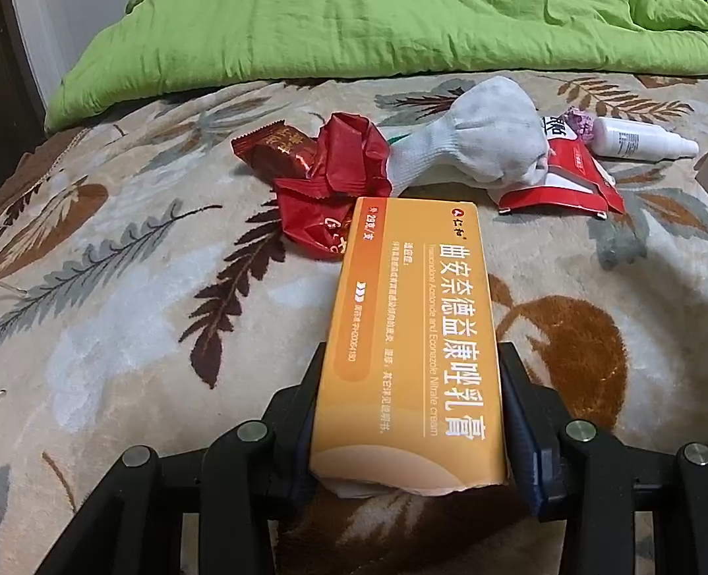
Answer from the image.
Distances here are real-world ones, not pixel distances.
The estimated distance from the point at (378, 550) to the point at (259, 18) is 20.5 inches.
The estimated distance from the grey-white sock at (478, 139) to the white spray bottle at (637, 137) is 5.6 inches.
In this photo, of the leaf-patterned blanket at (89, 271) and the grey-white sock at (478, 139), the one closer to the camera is the grey-white sock.
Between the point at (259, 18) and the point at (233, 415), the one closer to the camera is the point at (233, 415).
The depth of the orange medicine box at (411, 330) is 4.2 inches.
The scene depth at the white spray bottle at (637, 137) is 8.7 inches.
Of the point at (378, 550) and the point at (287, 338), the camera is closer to the point at (378, 550).
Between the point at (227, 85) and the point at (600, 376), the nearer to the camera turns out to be the point at (600, 376).
